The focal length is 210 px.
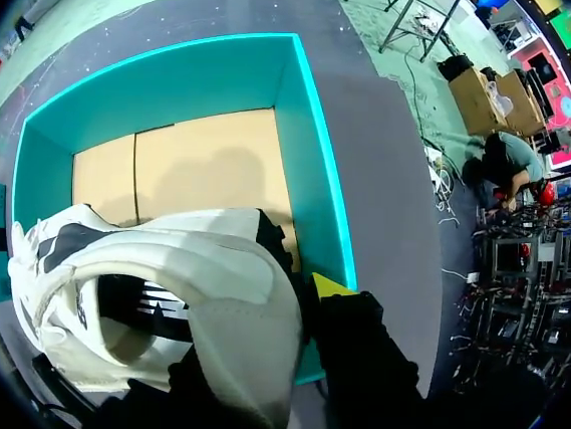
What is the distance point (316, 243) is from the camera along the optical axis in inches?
7.61

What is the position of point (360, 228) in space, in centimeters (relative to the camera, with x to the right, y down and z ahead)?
(11.0, 2.2, 29.8)

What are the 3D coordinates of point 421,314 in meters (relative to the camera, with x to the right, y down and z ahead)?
(0.257, 0.199, 0.313)

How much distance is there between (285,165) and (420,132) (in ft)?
4.817

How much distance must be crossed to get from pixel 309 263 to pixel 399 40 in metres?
2.270

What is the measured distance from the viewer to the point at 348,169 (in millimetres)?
299

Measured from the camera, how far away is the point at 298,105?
17.1 cm

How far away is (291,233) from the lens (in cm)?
27.0

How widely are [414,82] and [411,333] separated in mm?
1826

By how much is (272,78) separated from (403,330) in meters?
0.446

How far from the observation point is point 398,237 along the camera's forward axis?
308mm

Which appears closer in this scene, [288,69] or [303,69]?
[303,69]

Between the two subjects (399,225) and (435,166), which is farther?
(435,166)

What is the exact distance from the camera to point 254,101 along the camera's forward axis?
0.248 meters

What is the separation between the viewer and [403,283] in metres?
0.306

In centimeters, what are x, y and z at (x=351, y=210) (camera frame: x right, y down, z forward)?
(9.5, -0.5, 29.7)

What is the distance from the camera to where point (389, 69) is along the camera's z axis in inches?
48.57

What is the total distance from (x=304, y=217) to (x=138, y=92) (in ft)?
0.759

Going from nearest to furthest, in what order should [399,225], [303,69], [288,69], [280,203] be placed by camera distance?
[303,69]
[288,69]
[280,203]
[399,225]

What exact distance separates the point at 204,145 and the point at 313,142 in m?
0.167

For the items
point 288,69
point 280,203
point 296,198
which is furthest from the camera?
point 280,203

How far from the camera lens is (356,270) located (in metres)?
0.294

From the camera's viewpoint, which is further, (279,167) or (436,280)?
(436,280)
